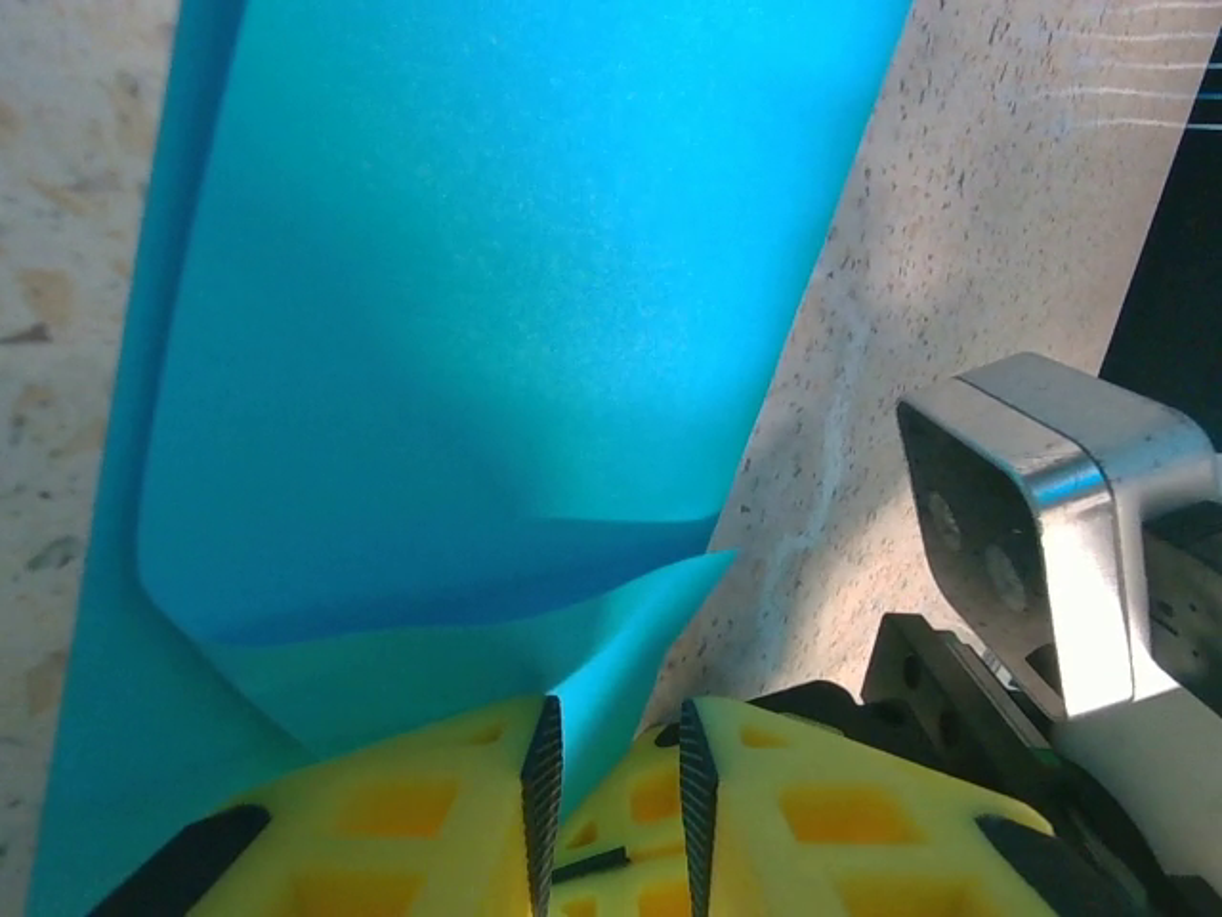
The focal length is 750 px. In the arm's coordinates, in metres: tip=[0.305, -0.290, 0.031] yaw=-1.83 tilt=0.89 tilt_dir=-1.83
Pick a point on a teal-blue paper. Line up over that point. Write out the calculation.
Teal-blue paper: at (472, 268)
Going straight down, the gripper lands at: (524, 668)
Error right in the picture ≈ -0.001 m
Error up in the picture ≈ 0.055 m
Picture right, in the arm's axes = (cos(yaw), sin(yaw)) = (cos(-1.83), sin(-1.83)) = (-0.256, -0.967)
Picture up, in the arm's axes = (-sin(yaw), cos(yaw)) = (0.967, -0.256)
Move = error right · picture right + error up · picture up = -0.001 · (-0.256, -0.967) + 0.055 · (0.967, -0.256) = (0.053, -0.013) m
New position = tip + move = (0.305, -0.290) + (0.053, -0.013) = (0.358, -0.303) m
Length of the move = √(0.053² + (-0.013)²) = 0.055 m
Lined up before the move (within 0.02 m)? 0.055 ≥ 0.02, so no
